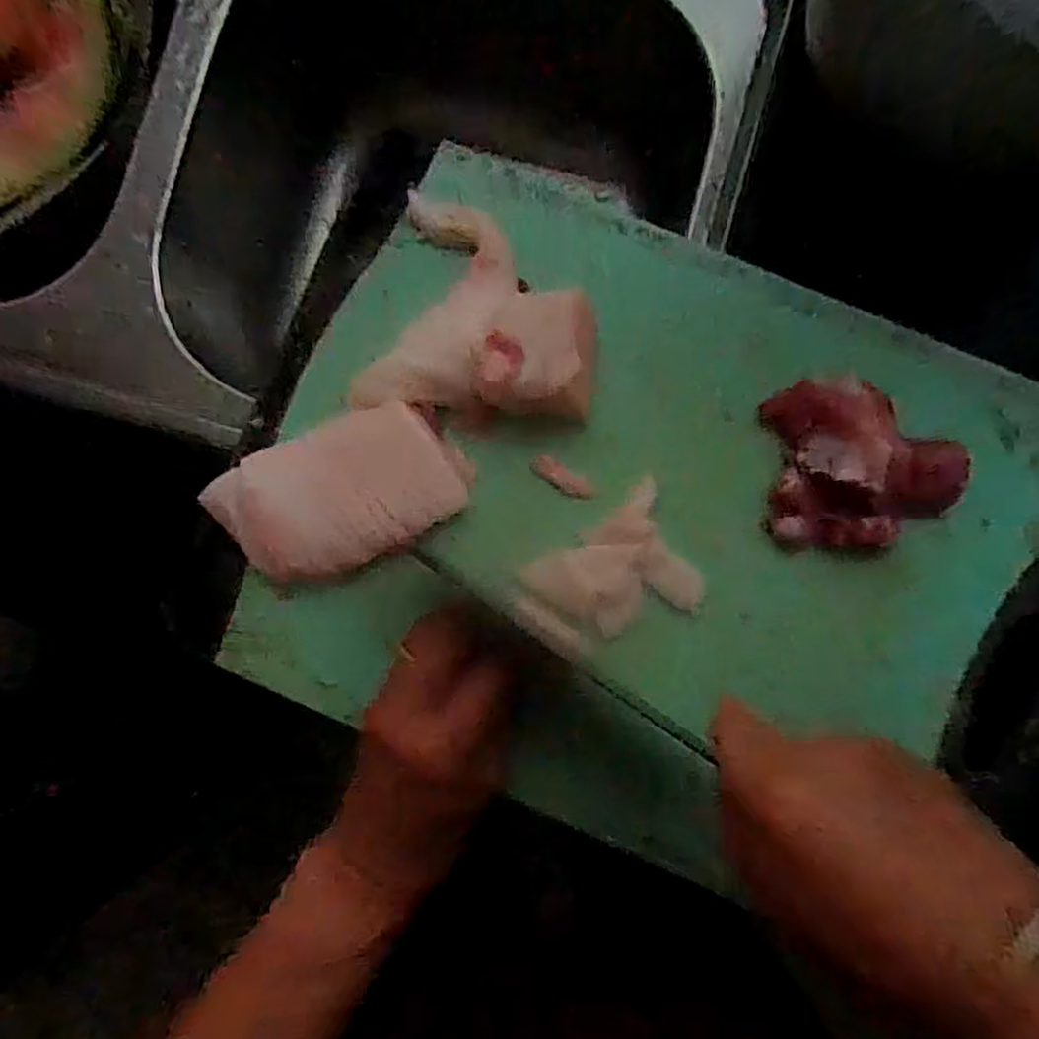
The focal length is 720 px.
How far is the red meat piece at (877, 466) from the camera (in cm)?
34.6
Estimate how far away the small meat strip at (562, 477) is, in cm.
36.6
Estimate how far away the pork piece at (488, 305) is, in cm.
35.2
